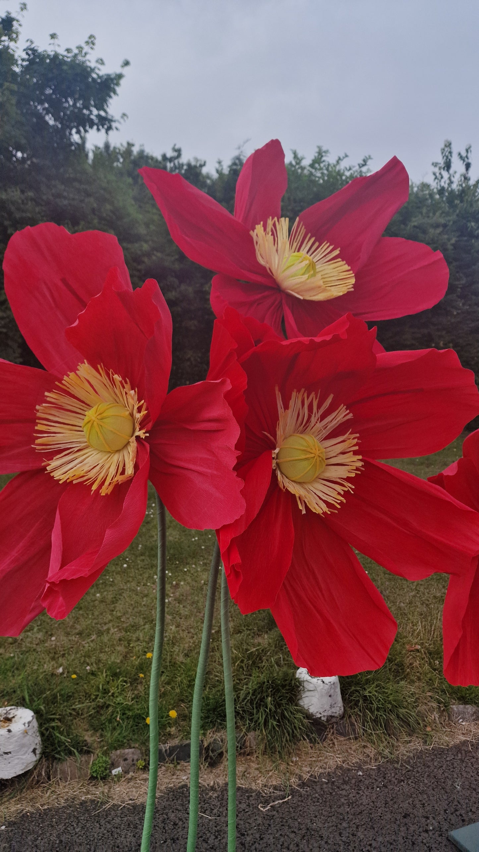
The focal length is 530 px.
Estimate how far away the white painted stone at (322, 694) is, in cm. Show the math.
Edge pixels: (300, 667), (341, 717)
Actual size ≈ 25.3 cm
Size in the image = √((341 - 300)² + (717 - 667)²) = 65 px
Depth = focal length · actual size / size in the image = 530 · 25.3 / 65 = 206.3 cm
